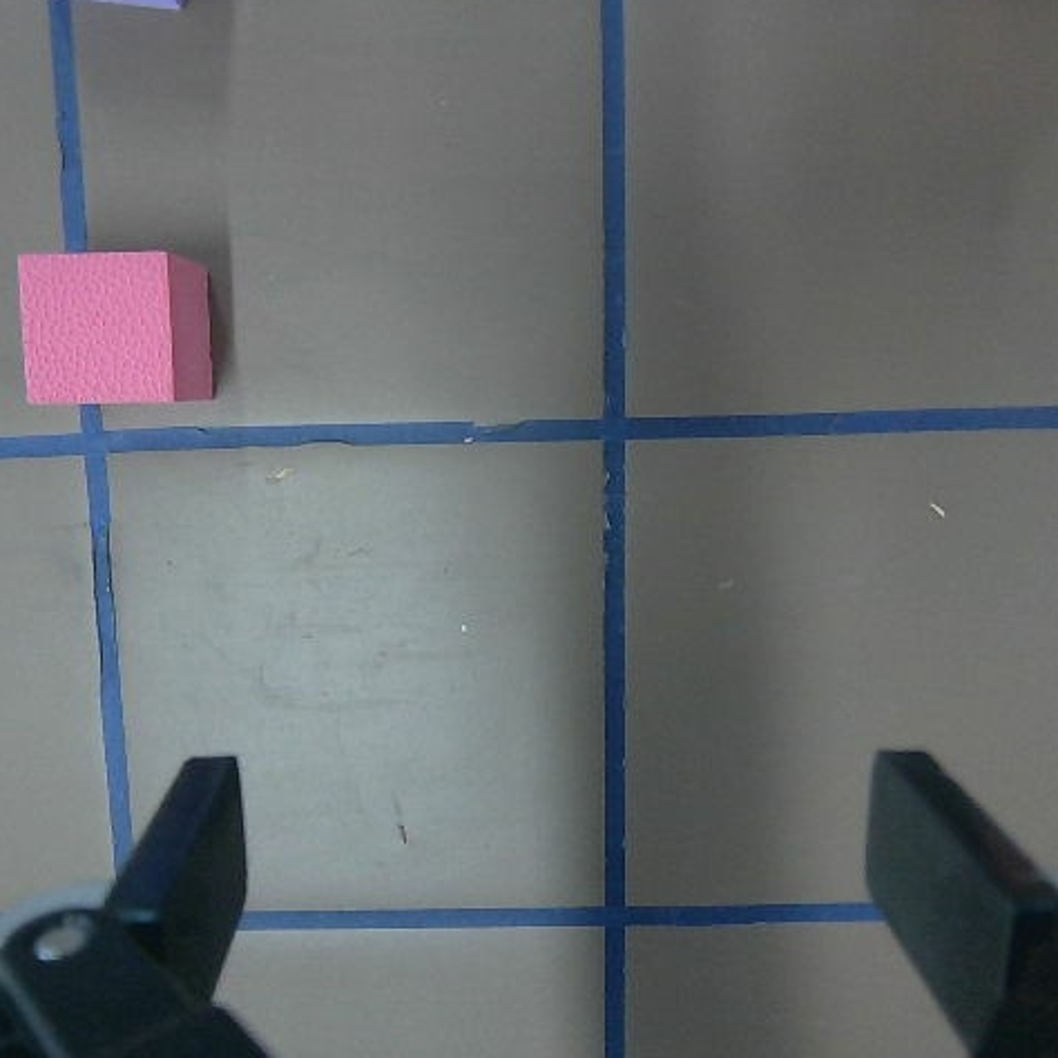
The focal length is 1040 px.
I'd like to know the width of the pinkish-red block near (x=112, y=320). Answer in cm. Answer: The width of the pinkish-red block near (x=112, y=320) is 7.5 centimeters.
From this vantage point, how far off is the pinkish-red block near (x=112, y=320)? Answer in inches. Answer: The pinkish-red block near (x=112, y=320) sits 16.4 inches from the camera.
